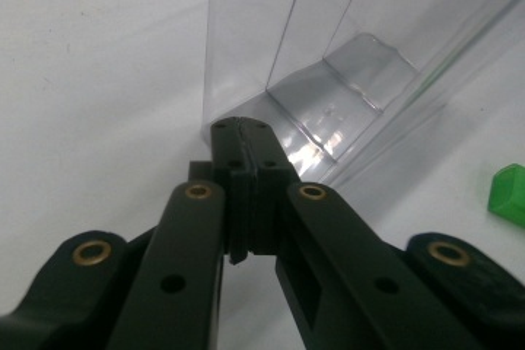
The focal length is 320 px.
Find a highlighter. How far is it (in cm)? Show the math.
Position in the image: (508, 194)
Opposite edges: (506, 166), (506, 219)
Apparent size = 219 - 166 = 53 px
True size ≈ 2.4 cm
Depth = focal length · true size / apparent size = 320 · 2.4 / 53 = 14.5 cm
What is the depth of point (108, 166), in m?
0.13
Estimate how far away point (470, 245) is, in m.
0.07
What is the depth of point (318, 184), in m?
0.08
